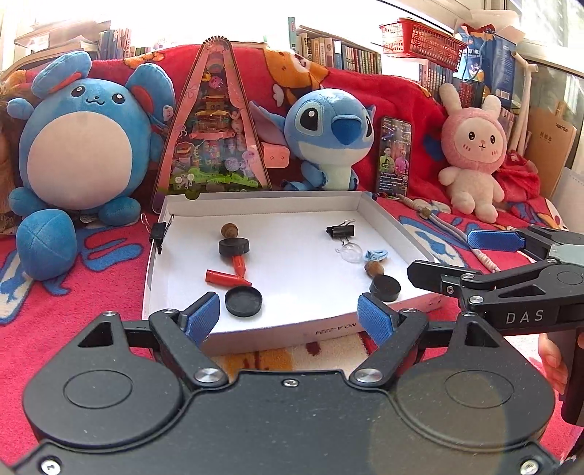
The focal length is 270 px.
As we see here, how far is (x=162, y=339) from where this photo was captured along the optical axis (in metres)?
0.075

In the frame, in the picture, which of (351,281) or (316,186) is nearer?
(351,281)

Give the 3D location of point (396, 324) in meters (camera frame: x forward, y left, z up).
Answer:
(0.096, -0.041, -0.037)

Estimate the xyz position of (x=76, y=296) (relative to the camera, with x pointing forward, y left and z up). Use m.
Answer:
(0.196, 0.206, -0.064)

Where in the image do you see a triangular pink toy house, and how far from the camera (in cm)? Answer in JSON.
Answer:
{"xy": [215, 139], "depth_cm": 34.2}

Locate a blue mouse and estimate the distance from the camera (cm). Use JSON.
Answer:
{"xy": [82, 146], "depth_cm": 23.3}

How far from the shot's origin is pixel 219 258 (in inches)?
11.31

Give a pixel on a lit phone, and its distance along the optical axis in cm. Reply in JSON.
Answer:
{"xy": [394, 155], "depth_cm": 50.4}

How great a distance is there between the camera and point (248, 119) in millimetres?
321

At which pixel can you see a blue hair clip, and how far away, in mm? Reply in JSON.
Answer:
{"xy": [376, 254], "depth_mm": 311}

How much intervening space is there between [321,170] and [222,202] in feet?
0.511

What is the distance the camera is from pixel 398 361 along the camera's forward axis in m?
0.064

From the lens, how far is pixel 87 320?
0.181 metres

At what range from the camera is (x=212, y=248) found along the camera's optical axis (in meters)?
0.299

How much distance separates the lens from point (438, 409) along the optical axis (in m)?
0.042

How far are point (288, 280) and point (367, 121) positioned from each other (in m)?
0.264

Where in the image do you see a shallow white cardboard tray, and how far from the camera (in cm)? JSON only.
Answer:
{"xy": [255, 202], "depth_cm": 37.2}

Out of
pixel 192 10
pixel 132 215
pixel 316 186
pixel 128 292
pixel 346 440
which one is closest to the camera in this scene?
pixel 346 440

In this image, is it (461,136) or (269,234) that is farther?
(461,136)

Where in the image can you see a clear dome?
[351,252]

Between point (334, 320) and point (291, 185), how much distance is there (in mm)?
235

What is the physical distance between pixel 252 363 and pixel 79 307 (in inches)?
6.65

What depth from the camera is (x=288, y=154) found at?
0.396 metres
